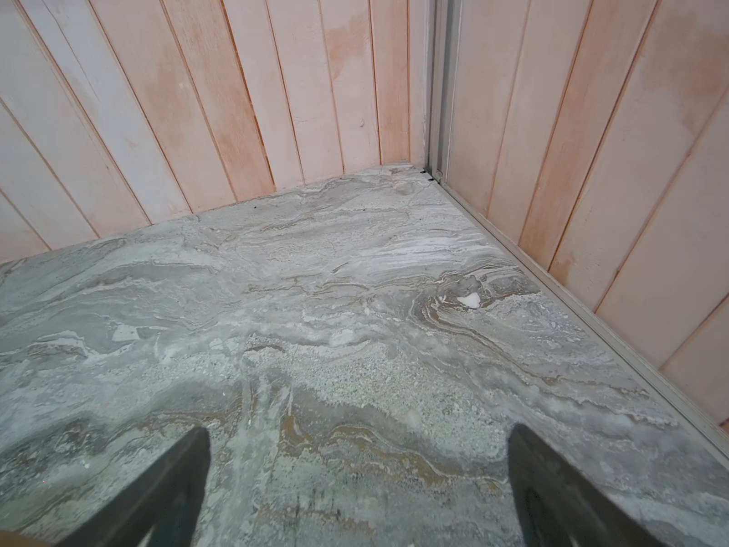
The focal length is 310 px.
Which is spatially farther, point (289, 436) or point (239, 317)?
point (239, 317)

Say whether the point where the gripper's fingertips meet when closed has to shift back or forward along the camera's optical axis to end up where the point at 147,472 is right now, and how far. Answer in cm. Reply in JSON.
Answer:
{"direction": "back", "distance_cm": 2.0}

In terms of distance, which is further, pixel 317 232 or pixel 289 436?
pixel 317 232

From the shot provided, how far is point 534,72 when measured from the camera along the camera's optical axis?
330 mm

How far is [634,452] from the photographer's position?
0.204 metres

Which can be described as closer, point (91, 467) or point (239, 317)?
point (91, 467)

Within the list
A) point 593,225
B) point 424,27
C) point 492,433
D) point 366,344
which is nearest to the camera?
point 492,433

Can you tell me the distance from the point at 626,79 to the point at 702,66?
4.8 centimetres

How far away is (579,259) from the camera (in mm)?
335

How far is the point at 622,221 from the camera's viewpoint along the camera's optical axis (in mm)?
284

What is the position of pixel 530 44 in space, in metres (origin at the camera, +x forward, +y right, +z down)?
(0.325, 0.175, -0.227)

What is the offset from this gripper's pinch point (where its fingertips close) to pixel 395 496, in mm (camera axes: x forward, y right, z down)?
(104, 23, 85)

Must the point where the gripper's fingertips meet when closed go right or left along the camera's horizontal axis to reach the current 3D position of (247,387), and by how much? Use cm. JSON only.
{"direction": "left", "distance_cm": 9.8}

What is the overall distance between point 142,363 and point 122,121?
312 mm

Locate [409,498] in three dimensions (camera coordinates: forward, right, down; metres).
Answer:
(0.198, 0.028, 0.134)

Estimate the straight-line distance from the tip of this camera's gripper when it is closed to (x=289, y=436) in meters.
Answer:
0.160

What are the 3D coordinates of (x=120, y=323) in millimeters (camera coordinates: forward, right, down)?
(329, -266, 52)

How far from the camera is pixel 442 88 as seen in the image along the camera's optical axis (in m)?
0.467

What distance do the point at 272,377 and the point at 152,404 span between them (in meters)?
0.103

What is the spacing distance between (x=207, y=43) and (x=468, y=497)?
20.40 inches

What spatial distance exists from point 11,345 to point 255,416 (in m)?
0.307

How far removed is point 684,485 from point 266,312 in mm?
331

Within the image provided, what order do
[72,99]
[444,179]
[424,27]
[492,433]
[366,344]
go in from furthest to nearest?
1. [444,179]
2. [424,27]
3. [72,99]
4. [366,344]
5. [492,433]

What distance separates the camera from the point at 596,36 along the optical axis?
10.41 inches

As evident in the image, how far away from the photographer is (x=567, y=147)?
31.7 centimetres

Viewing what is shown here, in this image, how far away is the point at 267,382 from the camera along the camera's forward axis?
26.4 centimetres

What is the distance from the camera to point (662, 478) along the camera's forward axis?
0.638ft
